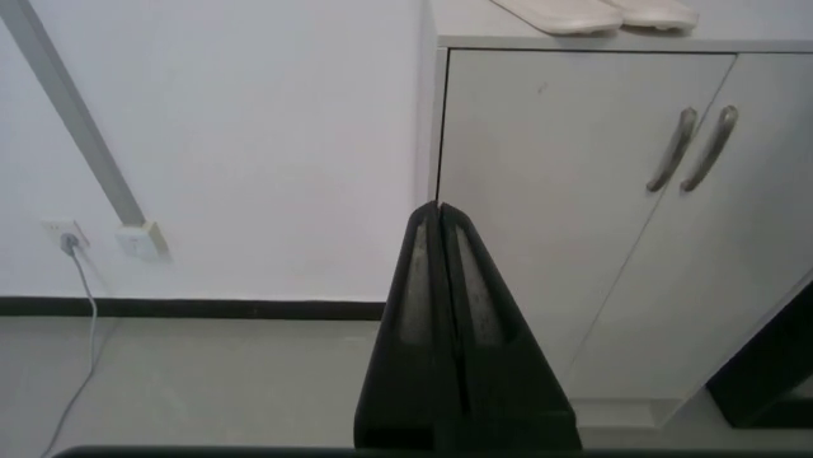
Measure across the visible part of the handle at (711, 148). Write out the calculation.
Real size ≈ 9.3 cm
Endpoints: (688, 191), (735, 107)
Size in the image = √((735 - 688)² + (191 - 107)²) = 96 px
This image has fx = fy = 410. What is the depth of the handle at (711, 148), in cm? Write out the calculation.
Depth = focal length × real size / size in the image = 410 × 9.3 / 96 = 39.7 cm
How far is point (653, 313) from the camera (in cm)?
59.4
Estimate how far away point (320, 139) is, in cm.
71.3
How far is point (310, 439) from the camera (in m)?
0.819
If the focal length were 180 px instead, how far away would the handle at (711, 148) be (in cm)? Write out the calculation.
Depth = focal length × real size / size in the image = 180 × 9.3 / 96 = 17.4 cm
